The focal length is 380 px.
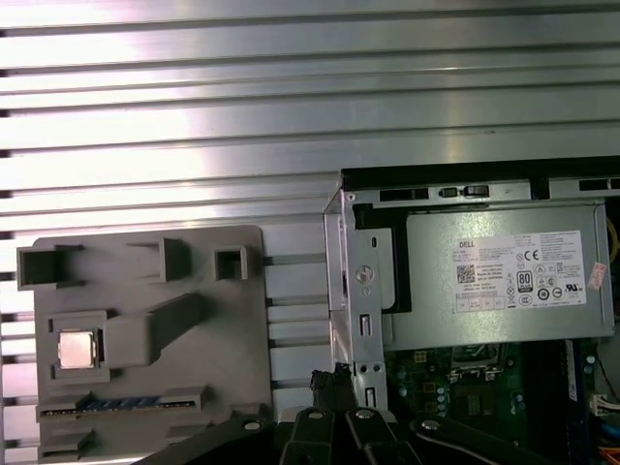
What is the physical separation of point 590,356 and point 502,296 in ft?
0.71

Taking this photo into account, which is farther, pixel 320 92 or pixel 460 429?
pixel 320 92

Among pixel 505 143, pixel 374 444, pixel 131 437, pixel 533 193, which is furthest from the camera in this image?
pixel 505 143

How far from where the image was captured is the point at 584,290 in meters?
0.22

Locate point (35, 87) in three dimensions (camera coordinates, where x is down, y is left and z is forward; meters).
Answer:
(-0.148, 0.272, 0.374)

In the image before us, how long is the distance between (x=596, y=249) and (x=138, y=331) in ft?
0.89

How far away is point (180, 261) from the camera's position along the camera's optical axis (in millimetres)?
362

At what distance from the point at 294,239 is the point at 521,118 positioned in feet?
0.85

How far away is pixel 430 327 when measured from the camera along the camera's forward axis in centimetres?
21.6

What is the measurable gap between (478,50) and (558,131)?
11.5cm

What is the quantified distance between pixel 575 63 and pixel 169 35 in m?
0.41

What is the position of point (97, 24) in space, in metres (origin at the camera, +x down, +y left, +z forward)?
(-0.212, 0.212, 0.377)

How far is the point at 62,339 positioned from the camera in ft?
1.14

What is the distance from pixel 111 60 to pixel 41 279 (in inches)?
8.70

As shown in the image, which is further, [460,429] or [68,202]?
[68,202]

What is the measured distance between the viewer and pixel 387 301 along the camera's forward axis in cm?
20.5

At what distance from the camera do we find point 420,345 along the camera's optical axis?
0.21 meters

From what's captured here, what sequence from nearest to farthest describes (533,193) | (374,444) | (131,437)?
(374,444), (533,193), (131,437)

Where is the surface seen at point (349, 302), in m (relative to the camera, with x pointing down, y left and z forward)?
(0.035, -0.021, 0.203)

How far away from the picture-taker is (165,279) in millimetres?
324

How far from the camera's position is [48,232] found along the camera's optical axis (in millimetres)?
370

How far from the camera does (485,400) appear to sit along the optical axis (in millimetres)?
354
